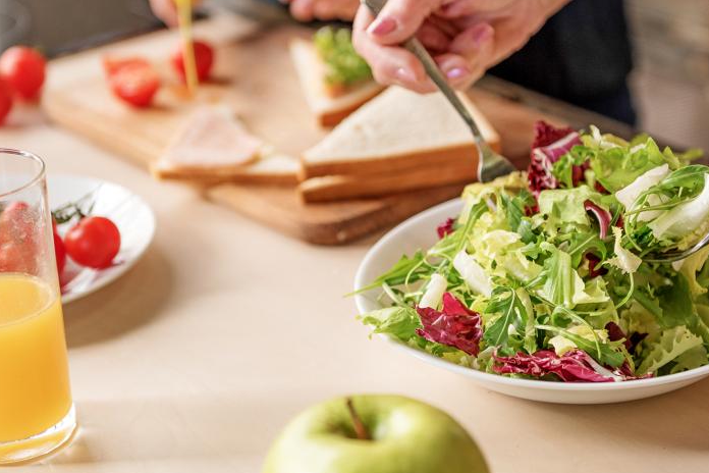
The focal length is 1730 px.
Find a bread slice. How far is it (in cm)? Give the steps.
Location: (400, 137)
Opposite edges: (302, 156), (492, 126)
Size in the image = sqrt((492 - 302)**2 + (156 - 126)**2) = 192 px
True size ~ 13.2 cm
Depth = focal length * true size / size in the image = 1730 * 13.2 / 192 = 118.9 cm
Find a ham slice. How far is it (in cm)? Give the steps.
Location: (209, 147)
Opposite edges: (152, 165), (254, 136)
Size in the image = sqrt((254 - 152)**2 + (165 - 136)**2) = 106 px
True size ~ 7.3 cm
Depth = focal length * true size / size in the image = 1730 * 7.3 / 106 = 119.1 cm
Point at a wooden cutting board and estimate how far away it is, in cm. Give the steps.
Location: (259, 108)
Opposite edges: (51, 74), (522, 162)
Size in the image = sqrt((522 - 51)**2 + (162 - 74)**2) = 479 px
True size ~ 35.8 cm
Depth = focal length * true size / size in the image = 1730 * 35.8 / 479 = 129.3 cm
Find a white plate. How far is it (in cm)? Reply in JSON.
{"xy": [583, 392], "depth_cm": 88.6}
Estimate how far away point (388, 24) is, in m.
1.049
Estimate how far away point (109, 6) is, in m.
1.545
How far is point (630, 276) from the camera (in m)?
0.907
